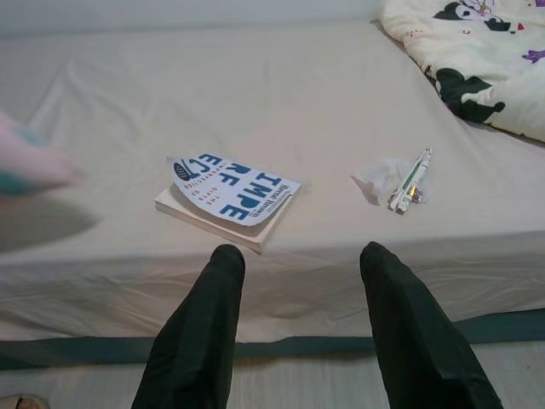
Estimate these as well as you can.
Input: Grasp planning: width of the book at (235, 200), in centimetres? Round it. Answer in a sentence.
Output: The book at (235, 200) measures 19 centimetres across.
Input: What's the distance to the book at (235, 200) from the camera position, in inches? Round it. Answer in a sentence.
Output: From the lens, the book at (235, 200) is about 21 inches away.
